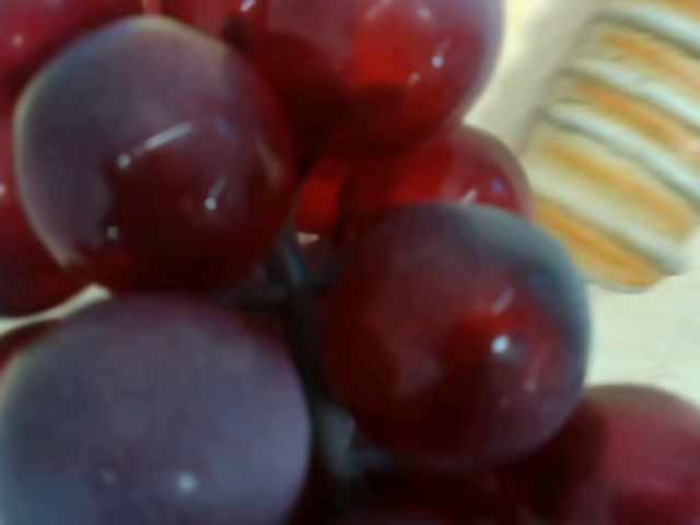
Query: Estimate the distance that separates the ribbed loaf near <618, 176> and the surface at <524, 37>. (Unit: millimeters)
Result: Roughly 63mm in a straight line.
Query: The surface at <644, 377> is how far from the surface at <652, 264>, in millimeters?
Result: Around 64mm, point to point.
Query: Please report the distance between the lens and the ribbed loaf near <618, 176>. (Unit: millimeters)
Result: Looks like 189mm.
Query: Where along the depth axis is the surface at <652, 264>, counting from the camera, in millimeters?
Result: That's 195mm.
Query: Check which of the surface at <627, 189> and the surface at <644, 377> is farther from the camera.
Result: That would be the surface at <644, 377>.
